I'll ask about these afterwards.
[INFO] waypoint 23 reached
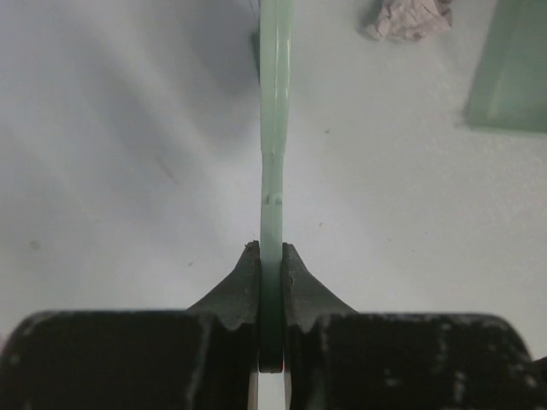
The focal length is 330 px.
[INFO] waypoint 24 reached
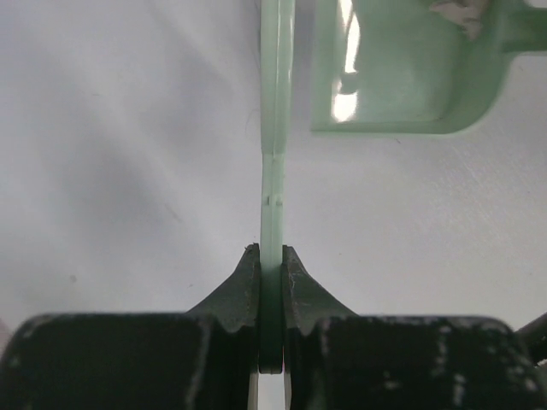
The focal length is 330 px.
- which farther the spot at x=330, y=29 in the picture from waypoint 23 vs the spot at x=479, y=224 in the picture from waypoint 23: the spot at x=479, y=224 in the picture from waypoint 23
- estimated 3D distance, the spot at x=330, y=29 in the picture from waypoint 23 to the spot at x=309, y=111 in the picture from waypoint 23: 5 cm
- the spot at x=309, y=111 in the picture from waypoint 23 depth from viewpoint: 23 cm
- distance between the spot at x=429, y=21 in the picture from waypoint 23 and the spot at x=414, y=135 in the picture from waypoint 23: 7 cm
